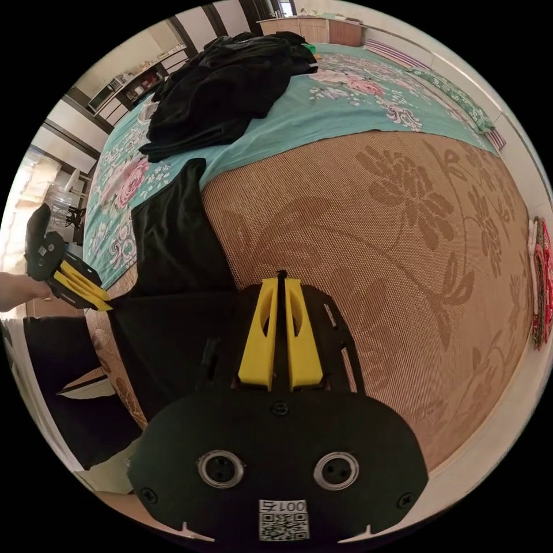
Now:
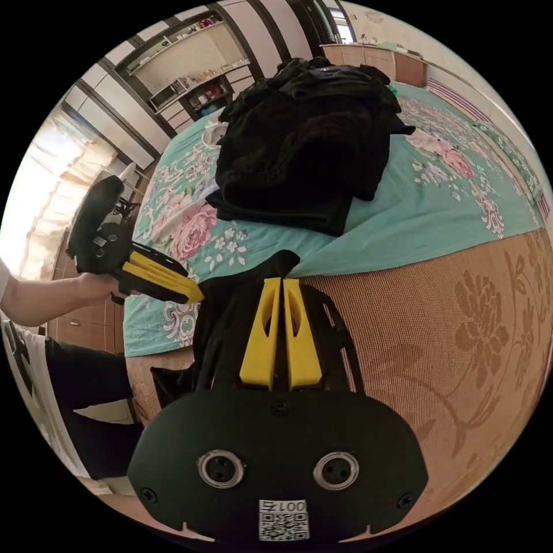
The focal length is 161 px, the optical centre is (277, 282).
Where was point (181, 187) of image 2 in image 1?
[122, 159]
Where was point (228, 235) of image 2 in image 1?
[157, 170]
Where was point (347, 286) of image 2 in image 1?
[246, 171]
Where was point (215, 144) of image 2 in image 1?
[148, 119]
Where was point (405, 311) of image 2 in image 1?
[300, 174]
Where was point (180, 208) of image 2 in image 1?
[122, 171]
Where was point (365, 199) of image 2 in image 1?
[260, 117]
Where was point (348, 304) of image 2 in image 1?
[246, 179]
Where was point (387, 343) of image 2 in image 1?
[287, 198]
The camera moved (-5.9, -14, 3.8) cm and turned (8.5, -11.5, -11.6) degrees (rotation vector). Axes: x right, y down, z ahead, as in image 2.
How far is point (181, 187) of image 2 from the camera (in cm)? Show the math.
In image 1: (122, 159)
Lens distortion: too large to triangulate
Depth ≈ 34.2 cm
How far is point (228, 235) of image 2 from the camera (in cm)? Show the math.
In image 1: (157, 170)
Lens distortion: too large to triangulate
Depth ≈ 24.7 cm
